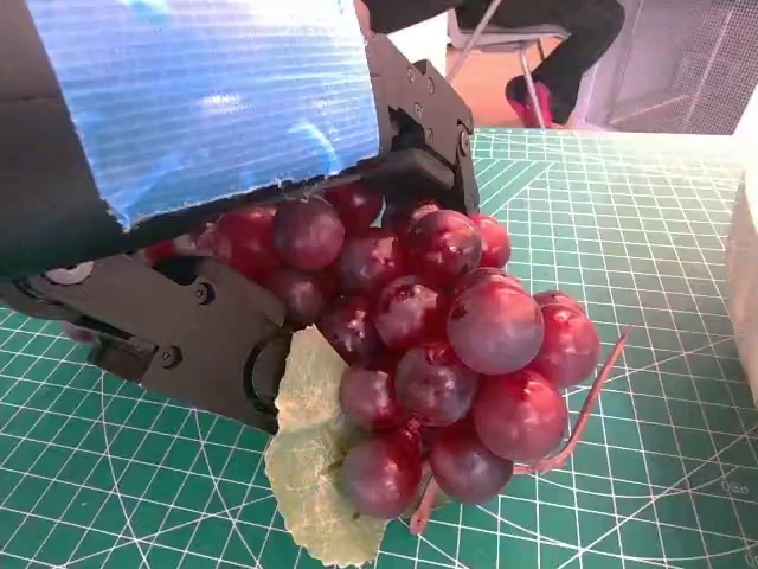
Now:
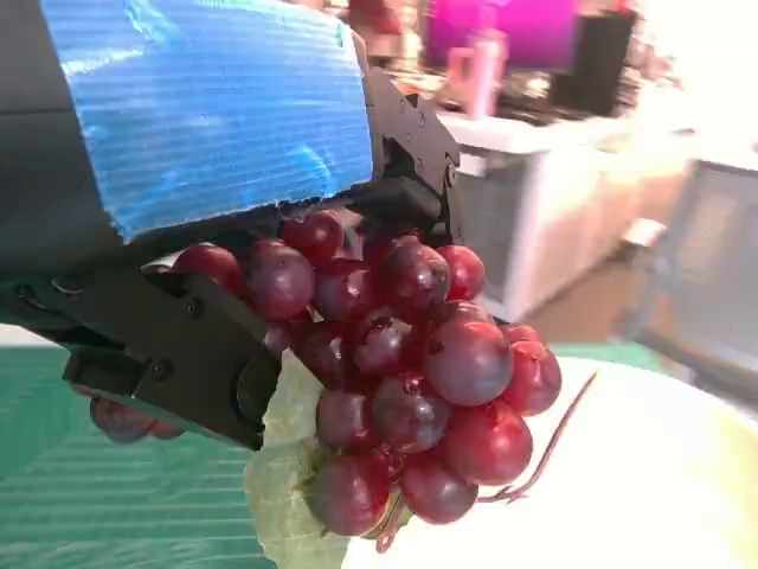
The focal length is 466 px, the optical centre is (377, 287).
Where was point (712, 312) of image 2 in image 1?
out of view
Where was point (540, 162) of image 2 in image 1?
out of view
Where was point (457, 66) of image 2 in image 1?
out of view
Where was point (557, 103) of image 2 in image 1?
out of view
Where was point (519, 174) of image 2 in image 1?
out of view
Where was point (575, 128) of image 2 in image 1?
out of view
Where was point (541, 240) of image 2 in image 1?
out of view
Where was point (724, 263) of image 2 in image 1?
out of view
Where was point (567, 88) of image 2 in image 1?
out of view
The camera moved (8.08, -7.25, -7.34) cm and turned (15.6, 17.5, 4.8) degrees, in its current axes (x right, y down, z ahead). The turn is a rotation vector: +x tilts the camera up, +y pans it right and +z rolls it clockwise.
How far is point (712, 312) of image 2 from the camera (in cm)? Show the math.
In image 1: out of view, so can't triangulate
Depth by eye ≈ 85.9 cm
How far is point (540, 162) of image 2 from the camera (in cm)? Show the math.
In image 1: out of view, so can't triangulate
Depth by eye ≈ 181.4 cm
